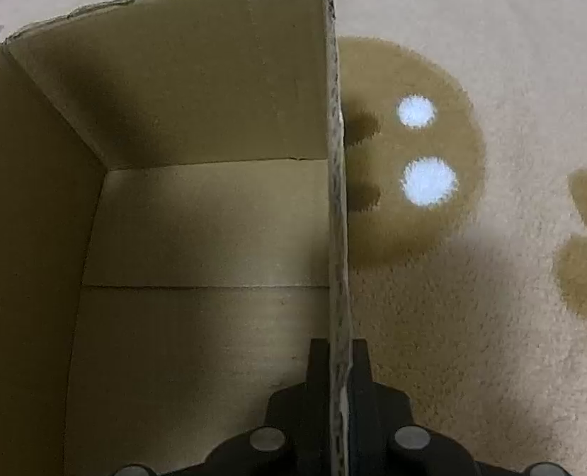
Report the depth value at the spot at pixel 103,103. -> It's about 18.2 centimeters away.
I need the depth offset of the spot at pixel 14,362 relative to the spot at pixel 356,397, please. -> Close to 6.8 centimeters.
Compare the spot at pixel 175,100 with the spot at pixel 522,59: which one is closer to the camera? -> The spot at pixel 175,100 is nearer.
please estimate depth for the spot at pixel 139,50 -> 15.5 centimeters.
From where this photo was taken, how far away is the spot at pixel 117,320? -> Looks like 19.7 centimeters.
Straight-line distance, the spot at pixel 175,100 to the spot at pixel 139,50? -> It's about 3.2 centimeters.
